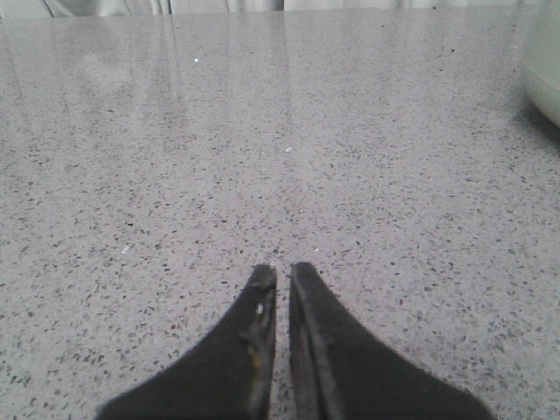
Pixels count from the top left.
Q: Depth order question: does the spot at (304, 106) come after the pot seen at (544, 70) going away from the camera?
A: Yes
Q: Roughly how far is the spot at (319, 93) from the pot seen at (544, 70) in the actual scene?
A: 15.8 centimeters
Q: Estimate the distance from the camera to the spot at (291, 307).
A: 10.7 centimeters
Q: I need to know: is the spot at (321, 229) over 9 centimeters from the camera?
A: Yes
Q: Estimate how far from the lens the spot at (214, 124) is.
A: 30.7 centimeters
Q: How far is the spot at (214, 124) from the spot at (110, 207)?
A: 10.7 centimeters
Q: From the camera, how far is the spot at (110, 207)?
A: 22.6 centimeters
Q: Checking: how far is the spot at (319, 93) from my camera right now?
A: 35.4 centimeters
